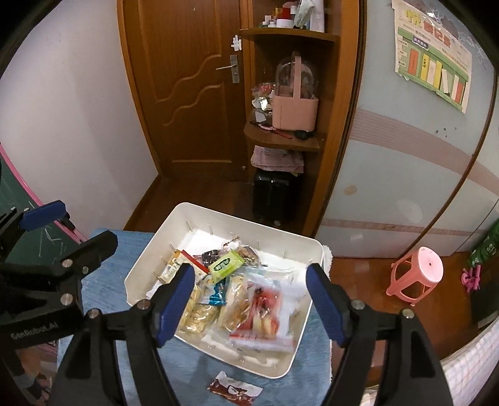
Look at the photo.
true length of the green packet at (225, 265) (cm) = 7.0
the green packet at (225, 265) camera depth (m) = 0.353
